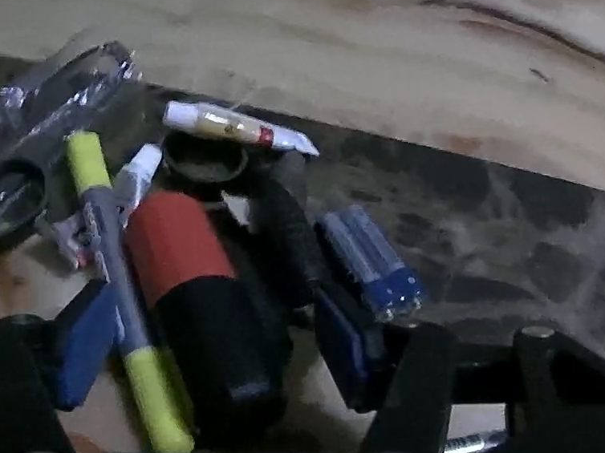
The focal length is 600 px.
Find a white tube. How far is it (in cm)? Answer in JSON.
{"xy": [234, 127], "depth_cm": 21.9}
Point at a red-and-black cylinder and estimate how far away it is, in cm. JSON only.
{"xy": [210, 295], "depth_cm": 15.2}
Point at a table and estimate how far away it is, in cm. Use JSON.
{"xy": [459, 14], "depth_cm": 33.0}
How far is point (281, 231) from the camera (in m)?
0.184
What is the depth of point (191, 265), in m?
0.160
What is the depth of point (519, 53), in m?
0.292
